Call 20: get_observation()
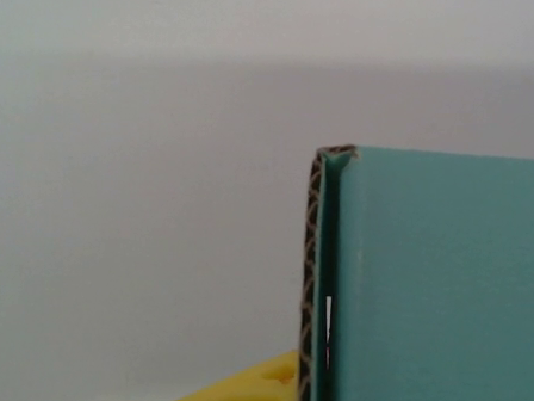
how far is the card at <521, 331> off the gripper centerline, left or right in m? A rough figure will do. 0.02 m right.
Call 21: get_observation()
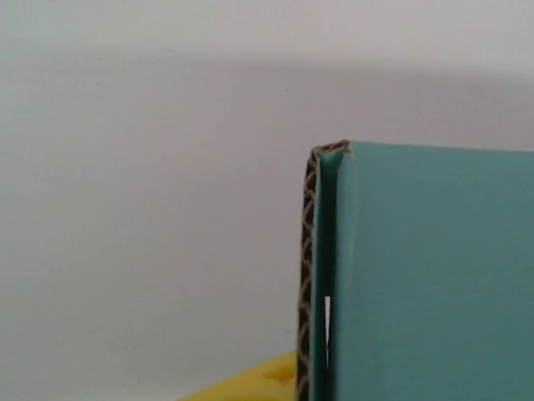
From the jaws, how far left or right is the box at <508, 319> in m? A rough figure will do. 0.02 m right.
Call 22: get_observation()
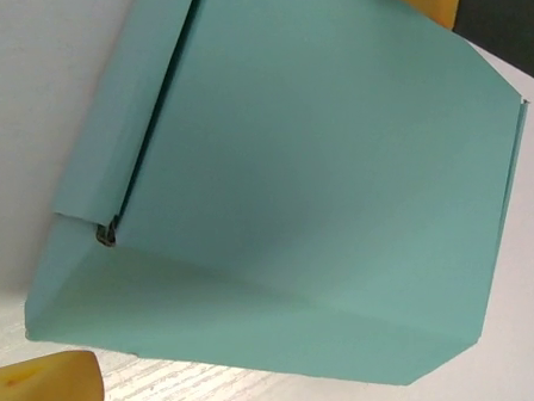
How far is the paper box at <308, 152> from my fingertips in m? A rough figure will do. 0.06 m.
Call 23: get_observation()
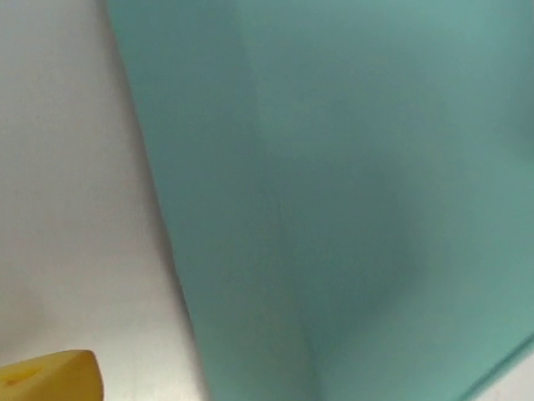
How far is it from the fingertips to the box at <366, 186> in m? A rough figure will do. 0.04 m.
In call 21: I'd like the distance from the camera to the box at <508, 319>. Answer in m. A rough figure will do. 0.05 m.
